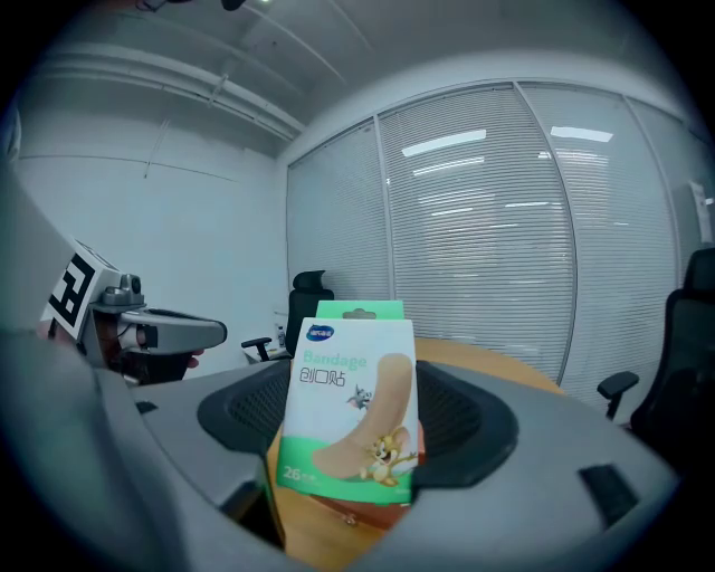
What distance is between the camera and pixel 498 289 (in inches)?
29.14

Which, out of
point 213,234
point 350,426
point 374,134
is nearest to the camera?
point 350,426

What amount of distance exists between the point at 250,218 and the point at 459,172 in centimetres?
189.2

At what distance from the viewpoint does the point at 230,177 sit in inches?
52.93

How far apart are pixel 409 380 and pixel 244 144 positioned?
97.71 inches

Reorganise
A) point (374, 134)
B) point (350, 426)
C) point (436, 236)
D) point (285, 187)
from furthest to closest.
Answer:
point (285, 187), point (374, 134), point (436, 236), point (350, 426)

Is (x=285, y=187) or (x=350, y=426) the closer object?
(x=350, y=426)

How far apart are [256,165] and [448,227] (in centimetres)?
209.6

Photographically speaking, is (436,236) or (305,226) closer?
(436,236)

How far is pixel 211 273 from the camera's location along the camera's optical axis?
4.163 ft

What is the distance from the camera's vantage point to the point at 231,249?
4.658 ft

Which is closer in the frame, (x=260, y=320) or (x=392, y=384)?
(x=392, y=384)

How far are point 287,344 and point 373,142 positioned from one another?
5.820 feet

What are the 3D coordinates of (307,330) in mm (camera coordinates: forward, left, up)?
(96, 30, -29)

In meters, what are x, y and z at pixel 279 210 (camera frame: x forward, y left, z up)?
(1.687, 0.855, 0.782)

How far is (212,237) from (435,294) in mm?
1896

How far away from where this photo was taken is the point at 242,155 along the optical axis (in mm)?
1413

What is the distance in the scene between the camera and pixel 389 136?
1000mm

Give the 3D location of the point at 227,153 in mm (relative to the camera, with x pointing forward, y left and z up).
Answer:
(1269, 1387, 1365)

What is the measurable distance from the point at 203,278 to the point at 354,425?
1.791 metres

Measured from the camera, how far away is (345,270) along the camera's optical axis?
1282 mm

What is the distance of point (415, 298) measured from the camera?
100.0cm

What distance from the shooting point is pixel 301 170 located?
1.511 meters
